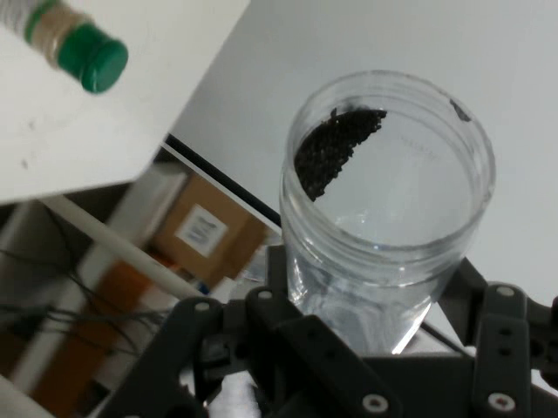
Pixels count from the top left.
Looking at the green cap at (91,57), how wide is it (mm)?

Probably around 36 millimeters.

